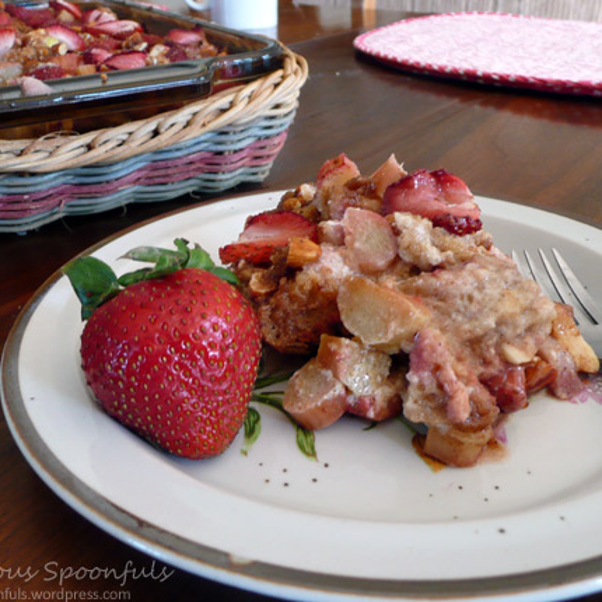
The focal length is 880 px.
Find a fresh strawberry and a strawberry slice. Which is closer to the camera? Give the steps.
Fresh strawberry: at (168, 349), depth ~ 19.4 cm
Strawberry slice: at (268, 235), depth ~ 24.1 cm
Comparison: 19.4 < 24.1
Closer: fresh strawberry
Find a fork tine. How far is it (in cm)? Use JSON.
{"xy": [555, 286], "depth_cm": 24.5}
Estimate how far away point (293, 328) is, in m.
0.226
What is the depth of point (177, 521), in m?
0.167
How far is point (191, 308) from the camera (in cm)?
19.7
